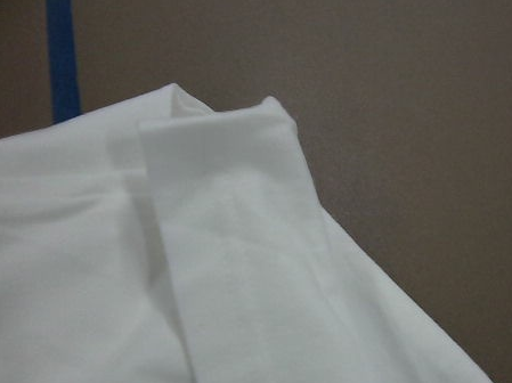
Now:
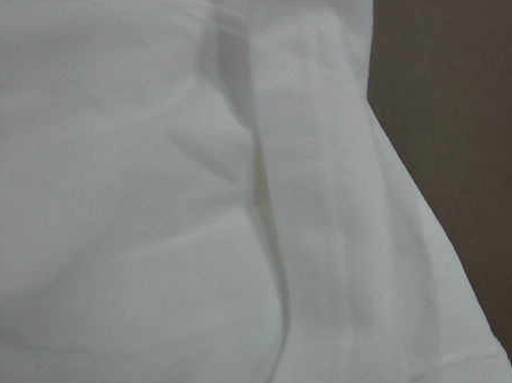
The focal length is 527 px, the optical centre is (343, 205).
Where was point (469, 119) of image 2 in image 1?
[505, 206]
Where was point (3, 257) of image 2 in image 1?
out of view
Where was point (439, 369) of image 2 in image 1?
out of view
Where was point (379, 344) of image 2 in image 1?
out of view
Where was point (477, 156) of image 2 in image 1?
out of view
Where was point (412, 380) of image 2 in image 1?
out of view
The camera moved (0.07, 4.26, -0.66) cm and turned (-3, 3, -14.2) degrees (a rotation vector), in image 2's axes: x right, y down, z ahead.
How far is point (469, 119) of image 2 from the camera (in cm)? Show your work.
Same point in image 1: (505, 206)
Lens distortion: small
Without the rotation = (505, 206) rotated by (3, -3, 14.2) degrees = (474, 215)
Shift in y = 215 − 119 = 96 px
Pixels from centre = 215 − 205 = 10 px
Depth = (focal length × move down − pixels from centre × move ahead) ÷ shift = (527 × 4.26 − 10 × (-0.66)) ÷ 96 = (2245.02 − (-6.6)) ÷ 96 = 2251.62 ÷ 96 = 23.5 cm
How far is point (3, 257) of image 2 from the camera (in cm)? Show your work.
Same point in image 1: out of view, so can't triangulate
Depth ≈ 14.4 cm
